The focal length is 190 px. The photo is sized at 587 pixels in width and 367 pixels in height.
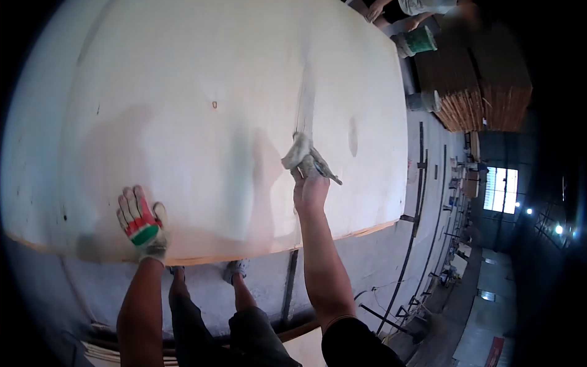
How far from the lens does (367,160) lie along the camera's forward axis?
79.9 centimetres

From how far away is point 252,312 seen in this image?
711 mm

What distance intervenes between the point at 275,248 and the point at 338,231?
11.35 inches

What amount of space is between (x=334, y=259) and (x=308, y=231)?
0.084m

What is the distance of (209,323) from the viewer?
1049 mm

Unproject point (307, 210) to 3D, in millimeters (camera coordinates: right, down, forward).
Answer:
(30, 58, 408)

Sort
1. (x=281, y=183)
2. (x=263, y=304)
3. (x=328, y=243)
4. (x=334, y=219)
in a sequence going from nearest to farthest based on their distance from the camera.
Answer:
(x=328, y=243), (x=281, y=183), (x=334, y=219), (x=263, y=304)

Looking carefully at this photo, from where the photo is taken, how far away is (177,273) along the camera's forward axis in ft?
2.762

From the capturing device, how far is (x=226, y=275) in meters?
1.099

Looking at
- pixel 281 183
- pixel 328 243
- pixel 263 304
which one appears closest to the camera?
pixel 328 243

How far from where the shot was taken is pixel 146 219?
0.358 meters

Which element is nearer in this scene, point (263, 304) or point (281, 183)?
point (281, 183)

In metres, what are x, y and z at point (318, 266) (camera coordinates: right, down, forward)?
(0.054, 0.175, 0.369)

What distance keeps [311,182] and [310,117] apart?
30.6 centimetres

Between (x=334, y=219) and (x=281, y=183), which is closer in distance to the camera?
(x=281, y=183)

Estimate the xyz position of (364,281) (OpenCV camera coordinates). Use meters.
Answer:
(0.834, 1.142, 1.906)

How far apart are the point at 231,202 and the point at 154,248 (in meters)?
0.255

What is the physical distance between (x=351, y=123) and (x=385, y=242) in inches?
75.25

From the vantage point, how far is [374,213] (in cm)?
86.0

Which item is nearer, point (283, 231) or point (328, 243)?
point (328, 243)

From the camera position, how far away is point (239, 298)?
0.876m

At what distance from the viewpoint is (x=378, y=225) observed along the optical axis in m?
0.885

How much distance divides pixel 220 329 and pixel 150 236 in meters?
1.293
